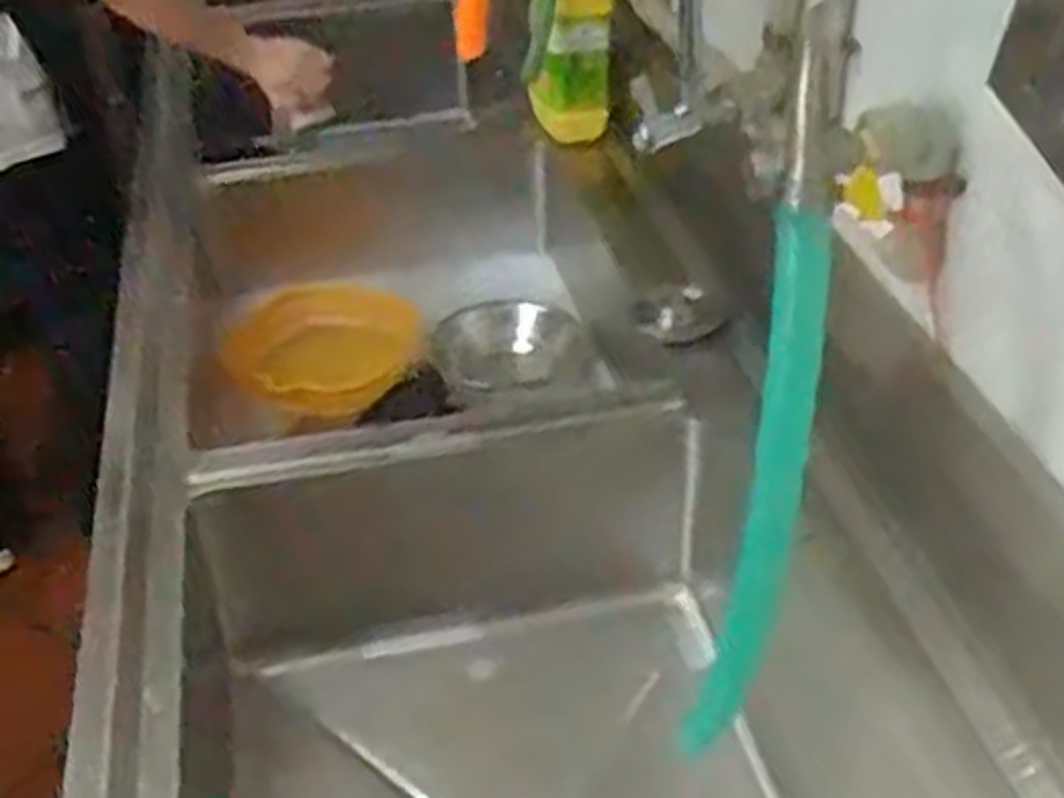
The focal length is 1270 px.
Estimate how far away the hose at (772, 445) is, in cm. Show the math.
Edges: (808, 206), (708, 747)
Physical span ≈ 26.6 cm
Span in the image = √((808 − 708)² + (747 − 206)²) = 550 px
Depth = focal length × physical span ÷ span in the image = 1270 × 26.6 ÷ 550 = 61.4 cm
